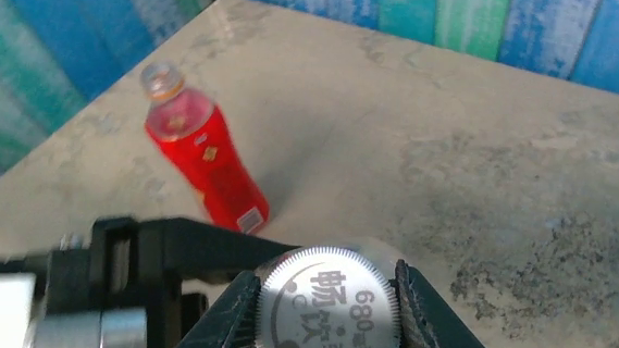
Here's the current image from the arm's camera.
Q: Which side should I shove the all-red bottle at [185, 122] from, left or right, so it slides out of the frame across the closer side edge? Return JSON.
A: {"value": "right"}
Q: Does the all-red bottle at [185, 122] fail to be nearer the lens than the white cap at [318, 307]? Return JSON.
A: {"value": "yes"}
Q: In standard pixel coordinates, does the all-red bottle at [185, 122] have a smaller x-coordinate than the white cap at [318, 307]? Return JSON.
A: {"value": "yes"}
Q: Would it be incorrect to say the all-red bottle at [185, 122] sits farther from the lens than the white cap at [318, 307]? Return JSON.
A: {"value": "no"}
